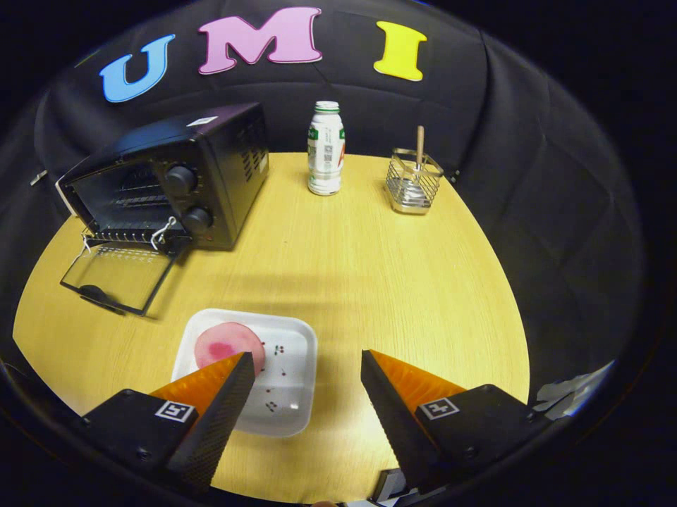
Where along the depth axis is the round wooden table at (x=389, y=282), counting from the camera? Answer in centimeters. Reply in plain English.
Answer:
Along the camera's viewing axis, the round wooden table at (x=389, y=282) is 29.7 cm out.
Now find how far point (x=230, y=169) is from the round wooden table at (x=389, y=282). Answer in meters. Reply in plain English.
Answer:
Measured point to point, the round wooden table at (x=389, y=282) and point (x=230, y=169) are 0.262 m apart.
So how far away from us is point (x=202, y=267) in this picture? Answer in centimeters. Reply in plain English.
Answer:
From the viewpoint of this photo, point (x=202, y=267) is 28.7 cm away.
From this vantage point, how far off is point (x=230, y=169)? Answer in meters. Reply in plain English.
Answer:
Measured from the camera, point (x=230, y=169) is 0.245 m away.
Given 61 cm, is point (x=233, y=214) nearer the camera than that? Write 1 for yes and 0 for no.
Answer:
1
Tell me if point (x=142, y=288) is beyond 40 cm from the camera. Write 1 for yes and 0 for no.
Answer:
0
